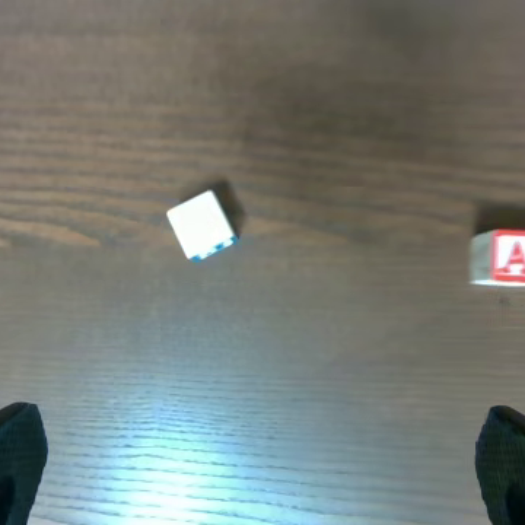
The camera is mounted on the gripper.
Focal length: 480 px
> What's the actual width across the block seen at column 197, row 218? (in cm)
Best guess: 3.1 cm.
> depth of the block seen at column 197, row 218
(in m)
Somewhere near 0.274 m.
